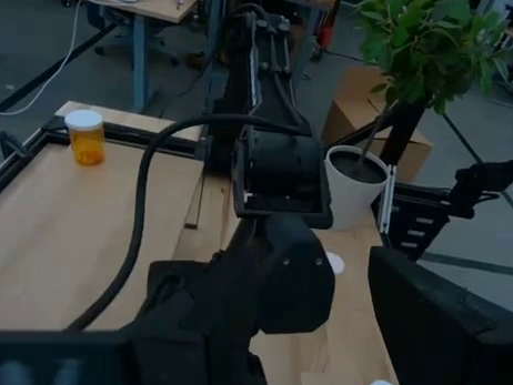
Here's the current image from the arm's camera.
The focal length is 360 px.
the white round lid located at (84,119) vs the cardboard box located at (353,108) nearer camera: The white round lid.
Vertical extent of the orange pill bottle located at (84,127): 0.062m.
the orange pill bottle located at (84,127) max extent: 0.074m.
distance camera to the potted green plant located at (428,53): 0.526m.
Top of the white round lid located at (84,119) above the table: 0.062m.
